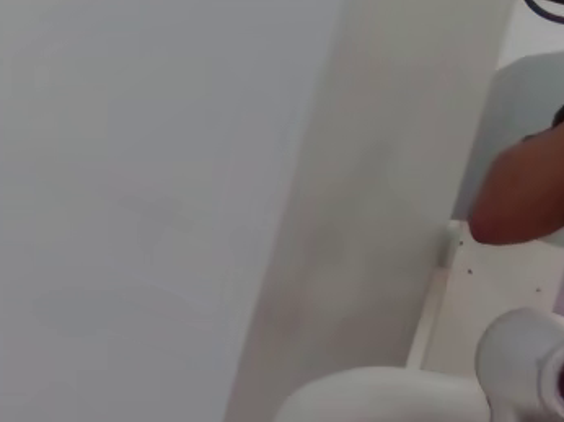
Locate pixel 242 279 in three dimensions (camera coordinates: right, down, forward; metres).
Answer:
(-0.031, 0.054, 0.778)

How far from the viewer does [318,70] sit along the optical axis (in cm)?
78.9

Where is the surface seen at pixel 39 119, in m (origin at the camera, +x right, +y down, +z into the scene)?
(-0.182, -0.069, 0.741)

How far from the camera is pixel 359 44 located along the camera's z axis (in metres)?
1.68

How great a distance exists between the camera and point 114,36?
74.9 centimetres

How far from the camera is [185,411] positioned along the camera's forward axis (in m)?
0.77

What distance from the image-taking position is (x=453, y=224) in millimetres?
1811

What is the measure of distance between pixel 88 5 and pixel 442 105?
109.5 cm

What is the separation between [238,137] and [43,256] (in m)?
0.18

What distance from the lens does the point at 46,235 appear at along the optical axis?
2.444ft

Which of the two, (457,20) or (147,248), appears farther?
(457,20)

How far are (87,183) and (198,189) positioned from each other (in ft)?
0.28

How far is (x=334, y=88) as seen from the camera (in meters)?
1.66

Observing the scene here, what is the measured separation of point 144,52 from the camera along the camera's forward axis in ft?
2.47

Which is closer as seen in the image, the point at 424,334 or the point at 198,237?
the point at 198,237

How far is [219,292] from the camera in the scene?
77.4 cm

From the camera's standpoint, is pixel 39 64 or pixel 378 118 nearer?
pixel 39 64

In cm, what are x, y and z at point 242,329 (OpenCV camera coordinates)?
(-3.1, 9.4, 78.1)

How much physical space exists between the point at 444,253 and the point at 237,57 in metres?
1.10

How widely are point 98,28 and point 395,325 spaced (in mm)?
1114

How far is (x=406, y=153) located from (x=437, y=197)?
99 millimetres
